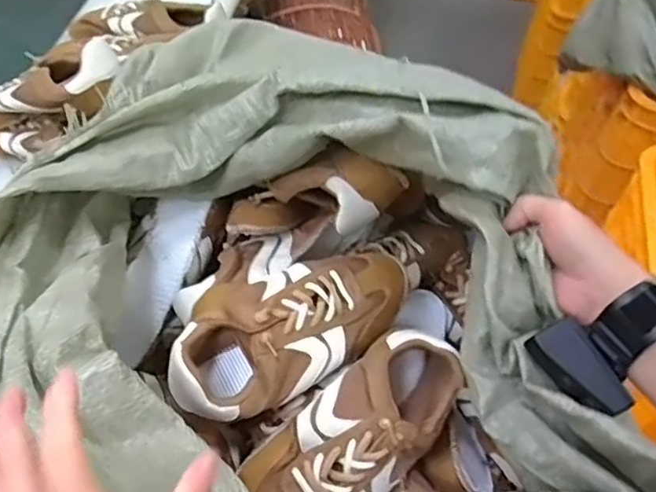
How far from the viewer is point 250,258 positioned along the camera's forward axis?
58.9cm

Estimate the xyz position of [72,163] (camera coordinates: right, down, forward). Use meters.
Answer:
(-0.223, -0.072, 0.521)

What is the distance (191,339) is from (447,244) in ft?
1.043

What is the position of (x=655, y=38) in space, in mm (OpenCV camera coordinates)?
(457, -290, 967)

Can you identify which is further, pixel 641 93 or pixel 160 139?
pixel 641 93

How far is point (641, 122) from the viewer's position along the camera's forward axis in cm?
103.7

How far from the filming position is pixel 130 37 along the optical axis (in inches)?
35.19

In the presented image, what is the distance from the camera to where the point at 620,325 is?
0.427 meters

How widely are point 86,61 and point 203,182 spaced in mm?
232

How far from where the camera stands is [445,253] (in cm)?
68.8

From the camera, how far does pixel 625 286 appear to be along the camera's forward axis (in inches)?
17.30

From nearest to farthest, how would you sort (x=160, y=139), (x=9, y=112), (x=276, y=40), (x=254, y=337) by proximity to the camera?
(x=254, y=337) < (x=160, y=139) < (x=276, y=40) < (x=9, y=112)

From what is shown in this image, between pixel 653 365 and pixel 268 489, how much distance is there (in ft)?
0.910

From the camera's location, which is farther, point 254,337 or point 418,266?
point 418,266

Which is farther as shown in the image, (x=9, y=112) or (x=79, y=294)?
(x=9, y=112)

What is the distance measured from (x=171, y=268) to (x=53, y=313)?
7.55 inches

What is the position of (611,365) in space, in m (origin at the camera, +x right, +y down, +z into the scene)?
(0.184, 0.080, 0.425)

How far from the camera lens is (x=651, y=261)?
85.2cm

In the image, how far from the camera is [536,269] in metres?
0.459

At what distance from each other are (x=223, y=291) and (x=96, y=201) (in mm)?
180

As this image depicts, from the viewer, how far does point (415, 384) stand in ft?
1.822

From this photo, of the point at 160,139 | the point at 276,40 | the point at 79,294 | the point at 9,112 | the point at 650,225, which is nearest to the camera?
the point at 79,294

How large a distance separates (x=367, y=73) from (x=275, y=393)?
0.895 feet
